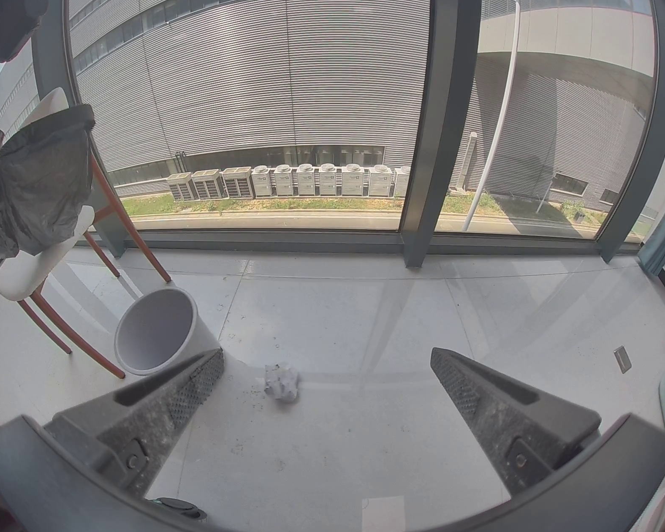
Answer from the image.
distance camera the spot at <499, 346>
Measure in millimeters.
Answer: Approximately 408 millimeters.
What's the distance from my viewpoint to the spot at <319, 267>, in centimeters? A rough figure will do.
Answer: Its depth is about 59 centimeters.
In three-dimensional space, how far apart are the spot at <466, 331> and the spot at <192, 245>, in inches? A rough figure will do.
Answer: Around 31 inches.
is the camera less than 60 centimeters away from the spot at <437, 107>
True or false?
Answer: True.
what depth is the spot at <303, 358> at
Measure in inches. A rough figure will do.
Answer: Around 16 inches.
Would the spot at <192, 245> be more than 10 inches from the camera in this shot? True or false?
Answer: True.
